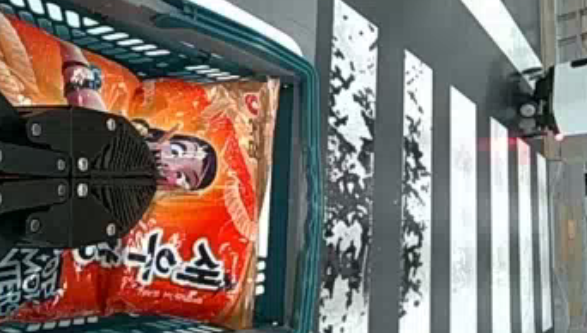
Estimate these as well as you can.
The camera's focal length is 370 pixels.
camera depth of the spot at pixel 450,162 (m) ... 2.8
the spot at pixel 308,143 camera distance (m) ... 0.3
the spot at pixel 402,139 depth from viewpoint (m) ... 2.3
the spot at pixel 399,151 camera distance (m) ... 2.3
